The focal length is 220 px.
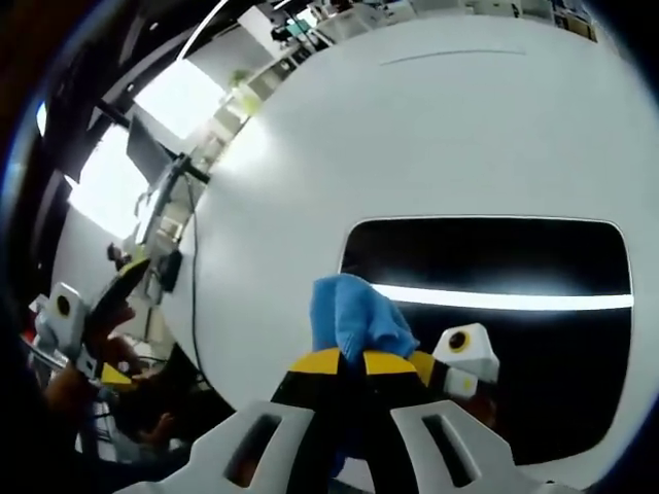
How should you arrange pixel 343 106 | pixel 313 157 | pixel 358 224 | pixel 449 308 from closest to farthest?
pixel 449 308, pixel 358 224, pixel 313 157, pixel 343 106

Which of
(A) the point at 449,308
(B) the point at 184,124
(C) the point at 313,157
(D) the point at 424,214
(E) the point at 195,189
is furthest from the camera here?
(B) the point at 184,124

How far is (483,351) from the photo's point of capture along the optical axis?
0.287ft

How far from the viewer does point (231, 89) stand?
2989 mm

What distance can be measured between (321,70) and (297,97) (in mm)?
163

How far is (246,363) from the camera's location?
0.179 metres

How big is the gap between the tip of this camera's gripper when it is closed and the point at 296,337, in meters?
0.061

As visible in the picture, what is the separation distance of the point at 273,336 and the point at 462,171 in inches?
8.33

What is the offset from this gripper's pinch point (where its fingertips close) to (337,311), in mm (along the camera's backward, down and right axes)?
(14, -24, -14)

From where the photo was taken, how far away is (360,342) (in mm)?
101

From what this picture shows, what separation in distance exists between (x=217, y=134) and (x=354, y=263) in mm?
4719

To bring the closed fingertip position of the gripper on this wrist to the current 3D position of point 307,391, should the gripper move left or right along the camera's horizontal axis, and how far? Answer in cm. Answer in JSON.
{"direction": "left", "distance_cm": 2.4}

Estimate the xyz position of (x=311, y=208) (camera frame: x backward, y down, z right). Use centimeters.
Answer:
(-21.5, -4.4, -3.0)

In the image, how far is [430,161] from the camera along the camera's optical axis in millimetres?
164

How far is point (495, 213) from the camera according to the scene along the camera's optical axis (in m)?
0.119

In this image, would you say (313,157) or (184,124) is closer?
(313,157)

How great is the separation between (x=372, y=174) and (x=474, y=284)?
0.433 feet

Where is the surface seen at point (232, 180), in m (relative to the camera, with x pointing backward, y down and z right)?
(-0.385, -0.145, -0.222)

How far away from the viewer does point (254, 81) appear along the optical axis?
2.643 m

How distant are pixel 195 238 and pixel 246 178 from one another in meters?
0.169

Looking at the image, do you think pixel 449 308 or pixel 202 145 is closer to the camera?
pixel 449 308

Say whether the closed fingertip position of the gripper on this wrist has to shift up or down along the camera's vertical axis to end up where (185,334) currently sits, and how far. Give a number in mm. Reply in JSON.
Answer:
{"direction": "down", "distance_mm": 80}

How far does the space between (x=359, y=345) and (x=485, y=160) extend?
6.56 inches

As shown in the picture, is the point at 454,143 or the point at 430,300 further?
the point at 454,143

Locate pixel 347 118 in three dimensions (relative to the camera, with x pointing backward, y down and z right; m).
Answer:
(-0.259, -0.184, 0.008)

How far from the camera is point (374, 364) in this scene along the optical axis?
0.087 meters

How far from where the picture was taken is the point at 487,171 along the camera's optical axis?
5.25 inches
